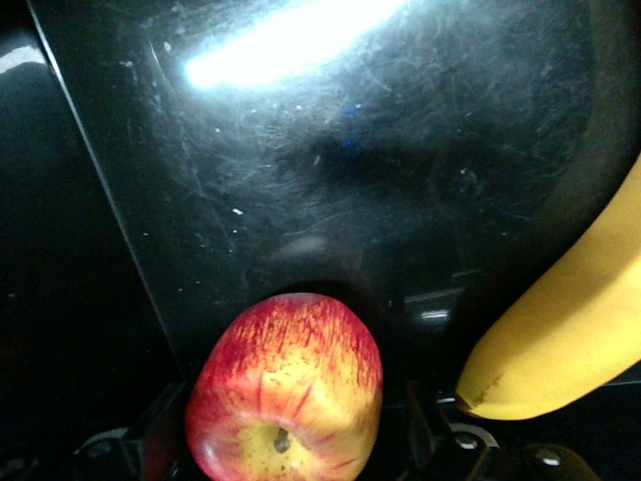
**Straight-line distance, gripper fingertips to the banana at pixel <568, 336>, in inches?**
4.1

**Distance from the end of the fingers to the apple at pixel <283, 406>, please. Give it in inches.**
1.9

